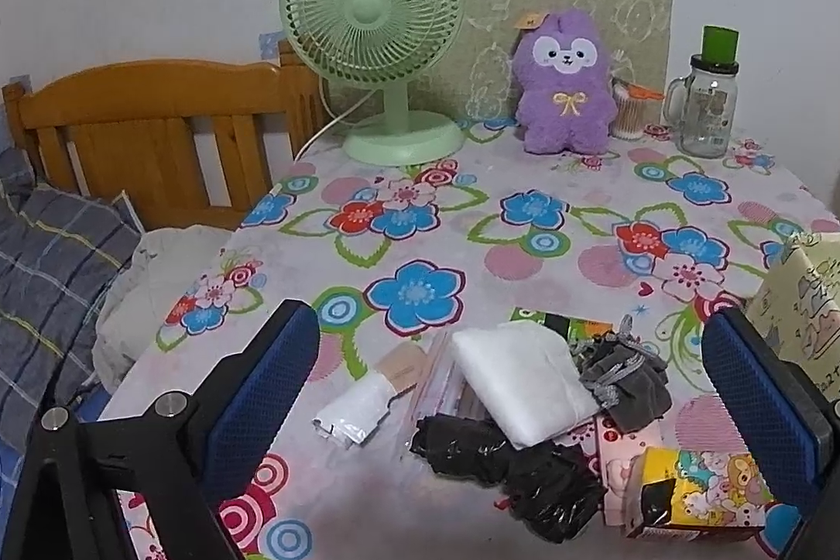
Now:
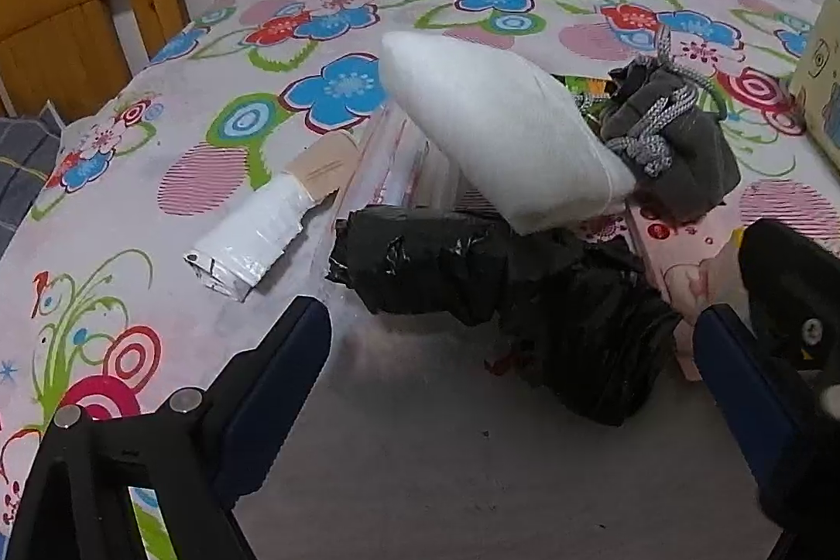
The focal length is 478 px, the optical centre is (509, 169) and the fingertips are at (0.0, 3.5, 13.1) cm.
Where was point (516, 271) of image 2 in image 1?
[512, 468]
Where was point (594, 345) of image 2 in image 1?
[550, 503]
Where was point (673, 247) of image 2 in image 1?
[616, 447]
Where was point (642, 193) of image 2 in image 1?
[604, 412]
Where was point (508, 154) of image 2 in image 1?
[517, 414]
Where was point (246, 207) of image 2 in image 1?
[351, 392]
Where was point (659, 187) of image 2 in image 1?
[612, 412]
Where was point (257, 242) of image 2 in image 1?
[360, 417]
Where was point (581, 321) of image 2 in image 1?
[544, 492]
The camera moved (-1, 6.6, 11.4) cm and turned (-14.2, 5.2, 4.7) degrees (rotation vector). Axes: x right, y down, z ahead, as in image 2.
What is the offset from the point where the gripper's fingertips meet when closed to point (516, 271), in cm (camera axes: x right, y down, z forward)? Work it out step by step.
Match in image 1: (512, 468)
Lens distortion: too large to triangulate
Estimated depth ≈ 11.6 cm
Right of the camera = (x - centre x) * depth / focal length = (516 - 509) * 11.6 / 478 = 0.2 cm
Down from the camera = (y - centre y) * depth / focal length = (271 - 169) * 11.6 / 478 = 2.5 cm
From the fingertips = (right, down, depth) - fingertips = (0.2, 2.5, 11.6) - (0.0, 3.5, 13.1) = (0.2, -1.0, -1.5) cm
Between the fingers? maybe
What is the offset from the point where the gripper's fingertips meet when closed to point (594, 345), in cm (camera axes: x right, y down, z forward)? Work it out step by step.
Match in image 1: (550, 503)
Lens distortion: too large to triangulate
Estimated depth ≈ 11.7 cm
Right of the camera ≈ 2.2 cm
Down from the camera ≈ 4.6 cm
From the fingertips = (right, down, depth) - fingertips = (2.2, 4.6, 11.7) - (0.0, 3.5, 13.1) = (2.2, 1.1, -1.4) cm
Between the fingers? maybe
